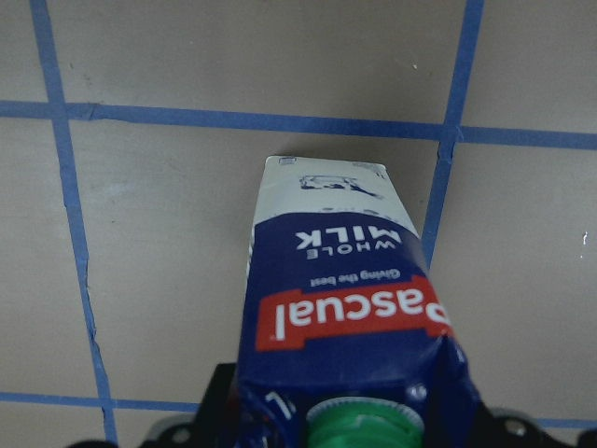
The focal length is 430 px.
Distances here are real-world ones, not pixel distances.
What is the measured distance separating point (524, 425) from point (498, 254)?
0.208m

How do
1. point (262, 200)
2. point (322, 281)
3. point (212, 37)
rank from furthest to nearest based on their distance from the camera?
point (212, 37) → point (262, 200) → point (322, 281)

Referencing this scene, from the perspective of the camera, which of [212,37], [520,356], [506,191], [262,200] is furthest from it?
[520,356]

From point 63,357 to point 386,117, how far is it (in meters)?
0.302

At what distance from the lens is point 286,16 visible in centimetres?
23.8

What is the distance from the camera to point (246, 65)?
0.816ft

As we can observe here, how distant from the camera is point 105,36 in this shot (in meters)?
0.243

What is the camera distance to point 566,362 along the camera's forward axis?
1.103ft

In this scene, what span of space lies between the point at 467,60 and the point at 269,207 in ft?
0.500

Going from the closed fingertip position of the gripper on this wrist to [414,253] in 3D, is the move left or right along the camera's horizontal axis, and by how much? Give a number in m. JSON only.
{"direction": "right", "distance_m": 0.026}

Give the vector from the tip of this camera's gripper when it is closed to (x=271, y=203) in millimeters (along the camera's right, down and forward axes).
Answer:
(-24, -67, 25)

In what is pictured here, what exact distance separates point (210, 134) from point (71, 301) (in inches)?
6.57

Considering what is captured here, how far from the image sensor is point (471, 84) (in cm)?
25.2

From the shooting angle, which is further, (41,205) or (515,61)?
(41,205)

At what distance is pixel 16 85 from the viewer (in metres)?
0.254

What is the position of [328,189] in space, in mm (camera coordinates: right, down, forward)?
(13, -15, 192)

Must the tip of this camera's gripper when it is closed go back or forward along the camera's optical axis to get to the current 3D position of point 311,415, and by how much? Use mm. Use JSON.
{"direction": "back", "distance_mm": 50}

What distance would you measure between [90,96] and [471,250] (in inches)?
10.29

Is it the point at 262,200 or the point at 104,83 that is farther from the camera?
the point at 104,83

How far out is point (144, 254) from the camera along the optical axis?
0.985ft

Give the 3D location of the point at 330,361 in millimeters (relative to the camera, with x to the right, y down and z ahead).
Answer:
(8, 35, 110)

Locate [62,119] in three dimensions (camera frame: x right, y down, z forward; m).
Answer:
(-0.144, -0.063, 0.262)

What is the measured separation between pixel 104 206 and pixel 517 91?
0.872ft

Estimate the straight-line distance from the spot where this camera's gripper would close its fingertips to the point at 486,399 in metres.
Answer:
0.253

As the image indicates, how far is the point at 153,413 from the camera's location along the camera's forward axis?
36.3 centimetres

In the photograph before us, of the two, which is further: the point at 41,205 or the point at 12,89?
the point at 41,205

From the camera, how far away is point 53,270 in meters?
0.306
